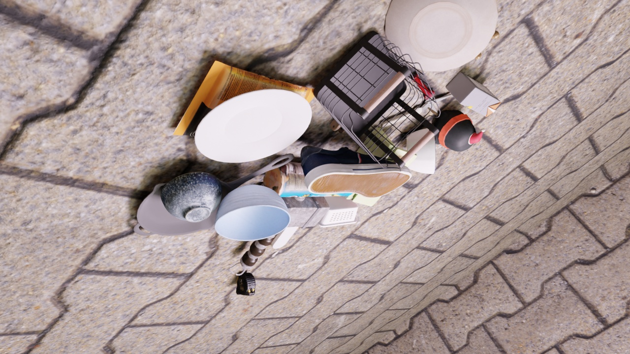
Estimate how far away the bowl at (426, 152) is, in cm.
111.8
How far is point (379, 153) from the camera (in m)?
1.046
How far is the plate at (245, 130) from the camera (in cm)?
79.1
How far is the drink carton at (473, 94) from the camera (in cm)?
106.0
